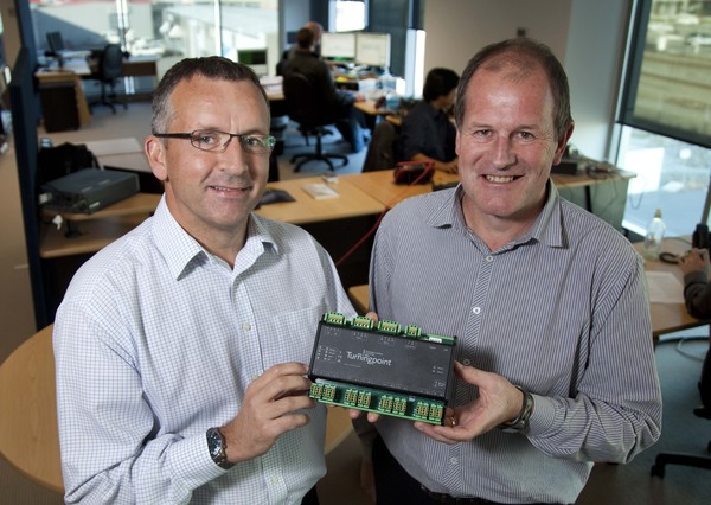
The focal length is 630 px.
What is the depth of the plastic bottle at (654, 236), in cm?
331.2
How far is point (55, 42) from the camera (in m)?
9.047
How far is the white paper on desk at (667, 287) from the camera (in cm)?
290.8
